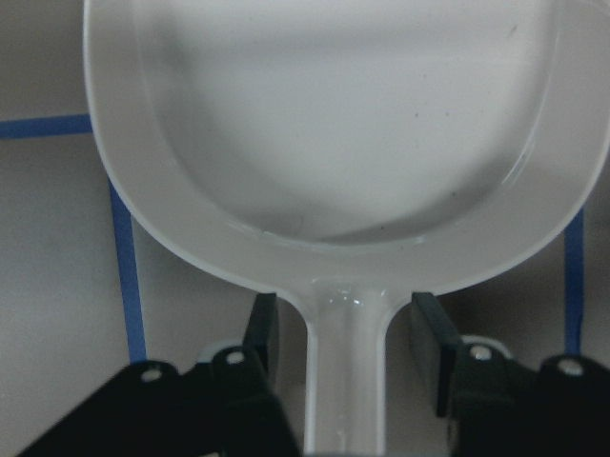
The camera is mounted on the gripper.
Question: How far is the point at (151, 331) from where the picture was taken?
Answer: 24.9 centimetres

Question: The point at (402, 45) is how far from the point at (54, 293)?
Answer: 22.6 centimetres

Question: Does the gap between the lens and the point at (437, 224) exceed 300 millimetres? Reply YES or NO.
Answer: NO

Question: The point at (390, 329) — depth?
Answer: 23.9 centimetres

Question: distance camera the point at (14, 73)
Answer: 23.7 centimetres

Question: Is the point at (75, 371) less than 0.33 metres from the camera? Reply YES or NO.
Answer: YES

